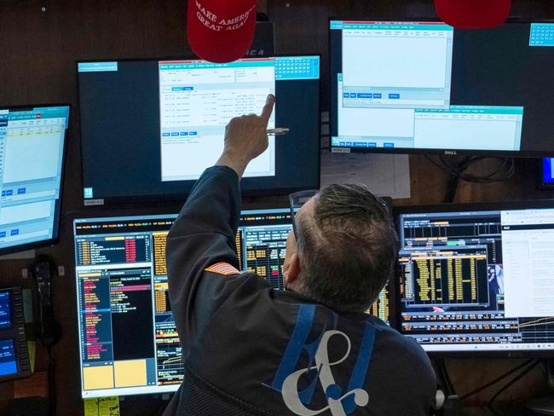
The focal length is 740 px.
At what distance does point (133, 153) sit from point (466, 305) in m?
0.88

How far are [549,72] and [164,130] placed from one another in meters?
0.90

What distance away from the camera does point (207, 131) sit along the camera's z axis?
68.4 inches

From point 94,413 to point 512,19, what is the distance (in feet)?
4.41

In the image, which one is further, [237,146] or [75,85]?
[75,85]

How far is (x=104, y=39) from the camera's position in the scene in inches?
70.8

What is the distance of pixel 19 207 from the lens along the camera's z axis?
1.66m

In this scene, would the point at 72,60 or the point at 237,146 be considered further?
the point at 72,60

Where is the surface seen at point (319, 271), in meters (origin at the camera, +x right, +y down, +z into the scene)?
(0.07, 0.10, 1.17)

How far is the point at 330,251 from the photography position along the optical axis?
1154 millimetres

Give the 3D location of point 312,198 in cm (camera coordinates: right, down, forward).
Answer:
(6, -2, 124)

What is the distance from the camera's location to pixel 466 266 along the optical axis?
5.91 ft

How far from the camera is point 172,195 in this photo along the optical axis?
1759 millimetres

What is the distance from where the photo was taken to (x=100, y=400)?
5.83 feet

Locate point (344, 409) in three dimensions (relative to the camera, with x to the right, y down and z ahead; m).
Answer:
(0.10, 0.30, 1.10)

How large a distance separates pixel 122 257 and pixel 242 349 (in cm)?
68

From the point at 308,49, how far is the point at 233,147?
0.48 meters

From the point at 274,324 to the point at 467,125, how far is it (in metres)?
0.84

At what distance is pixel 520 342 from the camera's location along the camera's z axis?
5.91 feet

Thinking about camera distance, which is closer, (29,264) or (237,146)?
(237,146)

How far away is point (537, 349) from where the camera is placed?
180cm
